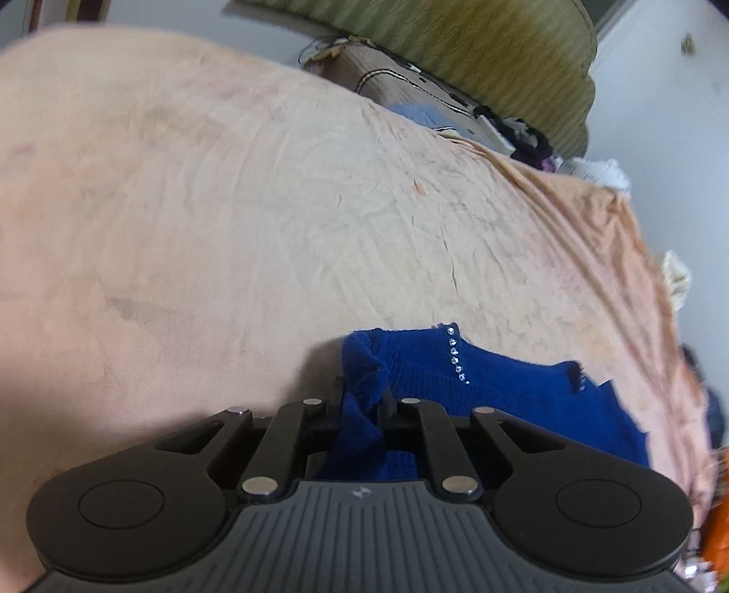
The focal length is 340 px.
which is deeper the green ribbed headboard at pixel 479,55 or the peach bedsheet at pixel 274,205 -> Depth comparison of the green ribbed headboard at pixel 479,55 and the peach bedsheet at pixel 274,205: the farther is the green ribbed headboard.
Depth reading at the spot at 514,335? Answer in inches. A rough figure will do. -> From where the picture was taken, the spot at 514,335 is about 11 inches away.
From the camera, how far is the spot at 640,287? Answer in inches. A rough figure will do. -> From the viewpoint of this photo, the spot at 640,287 is 23 inches away.
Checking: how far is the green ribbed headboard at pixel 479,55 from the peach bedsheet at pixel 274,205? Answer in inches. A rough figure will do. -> Taking depth into account, the green ribbed headboard at pixel 479,55 and the peach bedsheet at pixel 274,205 are 53 inches apart.
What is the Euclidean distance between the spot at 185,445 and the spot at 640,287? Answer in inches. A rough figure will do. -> From the spot at 185,445 to the spot at 640,287 it is 33 inches.
